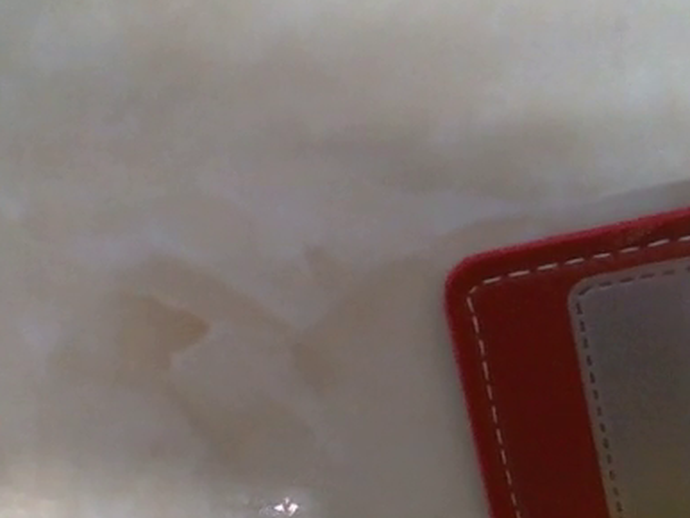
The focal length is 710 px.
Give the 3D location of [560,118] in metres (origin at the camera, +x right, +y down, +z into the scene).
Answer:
(0.024, -0.016, 0.086)

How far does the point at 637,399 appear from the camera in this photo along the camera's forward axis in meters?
0.090

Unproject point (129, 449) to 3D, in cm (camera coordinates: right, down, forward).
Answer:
(-3.1, 2.7, 9.7)

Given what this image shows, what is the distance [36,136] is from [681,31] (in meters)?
0.078

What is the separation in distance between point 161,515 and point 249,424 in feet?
0.067

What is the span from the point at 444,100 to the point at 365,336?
1.19 inches

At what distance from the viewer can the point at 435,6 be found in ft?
0.278

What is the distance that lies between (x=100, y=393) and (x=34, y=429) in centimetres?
1.3

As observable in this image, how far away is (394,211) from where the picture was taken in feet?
0.292

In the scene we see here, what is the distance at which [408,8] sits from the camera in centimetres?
8.5

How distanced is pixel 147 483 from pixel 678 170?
0.261ft

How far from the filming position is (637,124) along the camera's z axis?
0.281 ft

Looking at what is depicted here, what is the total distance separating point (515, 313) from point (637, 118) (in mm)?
26

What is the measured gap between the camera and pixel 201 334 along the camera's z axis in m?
0.093

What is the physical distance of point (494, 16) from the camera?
3.33 inches

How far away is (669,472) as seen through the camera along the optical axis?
9.1 cm

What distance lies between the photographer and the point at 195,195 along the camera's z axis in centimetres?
9.0

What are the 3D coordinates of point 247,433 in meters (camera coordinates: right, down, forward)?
(-0.013, 0.024, 0.095)
